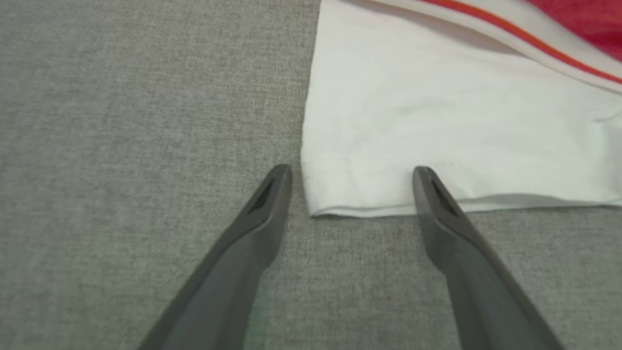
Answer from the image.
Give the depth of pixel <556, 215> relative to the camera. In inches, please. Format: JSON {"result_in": 3.8}
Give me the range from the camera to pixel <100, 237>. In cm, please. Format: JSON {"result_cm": 9.3}
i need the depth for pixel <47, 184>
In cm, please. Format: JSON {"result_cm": 9.8}
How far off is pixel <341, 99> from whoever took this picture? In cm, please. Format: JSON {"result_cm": 11.0}
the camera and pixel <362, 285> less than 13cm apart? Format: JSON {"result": true}
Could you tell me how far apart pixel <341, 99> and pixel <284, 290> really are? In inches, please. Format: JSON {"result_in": 2.6}
